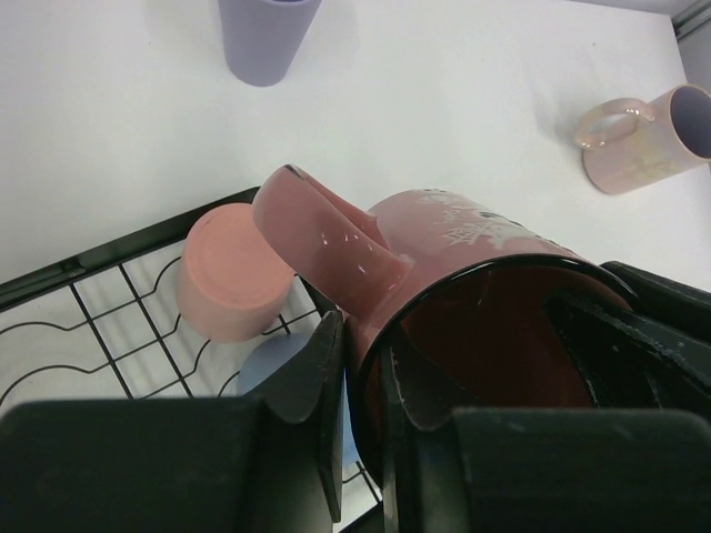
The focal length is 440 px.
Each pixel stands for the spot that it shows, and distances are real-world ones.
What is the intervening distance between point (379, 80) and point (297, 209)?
1.331ft

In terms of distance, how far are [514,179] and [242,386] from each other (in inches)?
14.62

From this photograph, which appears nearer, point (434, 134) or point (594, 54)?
point (434, 134)

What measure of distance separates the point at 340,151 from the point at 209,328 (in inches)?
8.91

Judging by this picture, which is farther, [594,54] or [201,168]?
[594,54]

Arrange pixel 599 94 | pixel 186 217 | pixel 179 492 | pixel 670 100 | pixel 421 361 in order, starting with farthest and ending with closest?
pixel 599 94 → pixel 670 100 → pixel 186 217 → pixel 421 361 → pixel 179 492

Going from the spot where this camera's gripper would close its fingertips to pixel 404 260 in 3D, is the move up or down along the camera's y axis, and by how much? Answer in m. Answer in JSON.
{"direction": "up", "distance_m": 0.021}

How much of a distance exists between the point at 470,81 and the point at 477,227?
44.3 centimetres

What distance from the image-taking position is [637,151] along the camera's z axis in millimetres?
472

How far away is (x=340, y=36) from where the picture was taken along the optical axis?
459 mm

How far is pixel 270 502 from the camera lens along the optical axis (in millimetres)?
49

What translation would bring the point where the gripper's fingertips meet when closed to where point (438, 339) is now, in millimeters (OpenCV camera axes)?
(29, 9, 20)

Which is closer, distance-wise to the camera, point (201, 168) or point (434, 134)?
point (201, 168)

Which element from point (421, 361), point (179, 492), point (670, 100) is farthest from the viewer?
point (670, 100)

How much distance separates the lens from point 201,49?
408mm

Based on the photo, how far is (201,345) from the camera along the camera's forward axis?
13.61 inches

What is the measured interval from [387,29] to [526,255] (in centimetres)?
46.0

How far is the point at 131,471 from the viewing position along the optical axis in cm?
3.1

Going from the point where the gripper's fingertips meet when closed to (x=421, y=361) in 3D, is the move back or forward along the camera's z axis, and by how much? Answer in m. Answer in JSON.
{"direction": "back", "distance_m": 0.051}

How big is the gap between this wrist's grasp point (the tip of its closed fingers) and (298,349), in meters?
0.217

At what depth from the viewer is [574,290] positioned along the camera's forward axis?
13.0cm

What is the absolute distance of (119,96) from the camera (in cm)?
37.7

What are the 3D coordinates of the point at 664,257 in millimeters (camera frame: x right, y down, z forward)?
(395, -13, 559)

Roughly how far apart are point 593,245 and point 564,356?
43.7cm

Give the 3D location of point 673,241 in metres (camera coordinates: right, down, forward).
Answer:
(0.415, -0.034, 0.570)

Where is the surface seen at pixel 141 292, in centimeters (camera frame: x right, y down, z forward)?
(-17.2, 2.0, 33.8)

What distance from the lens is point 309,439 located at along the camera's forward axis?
0.188ft
